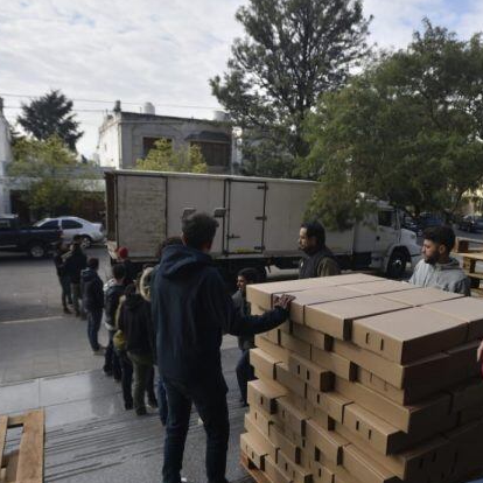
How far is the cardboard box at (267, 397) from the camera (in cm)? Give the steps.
Endpoints: (247, 395), (286, 395)
True span ~ 29.6 cm
Span in pixels = 286 - 247 = 39 px
Focal length ~ 420 px
Depth = focal length * true span / span in pixels = 420 * 29.6 / 39 = 318.8 cm
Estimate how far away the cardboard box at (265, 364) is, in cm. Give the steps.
Endpoints: (259, 348), (260, 379)
True span ~ 23.3 cm
Span in pixels = sqrt((260 - 259)**2 + (379 - 348)**2) = 31 px
Depth = focal length * true span / span in pixels = 420 * 23.3 / 31 = 315.7 cm
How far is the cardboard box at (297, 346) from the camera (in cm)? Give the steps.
Endpoints: (279, 336), (311, 353)
True span ~ 24.9 cm
Span in pixels = sqrt((311 - 279)**2 + (353 - 336)**2) = 36 px
Depth = focal length * true span / span in pixels = 420 * 24.9 / 36 = 290.5 cm
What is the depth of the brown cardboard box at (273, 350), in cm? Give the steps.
Endpoints: (255, 340), (288, 358)
True span ~ 28.5 cm
Span in pixels = sqrt((288 - 255)**2 + (358 - 340)**2) = 38 px
Depth = focal length * true span / span in pixels = 420 * 28.5 / 38 = 315.0 cm
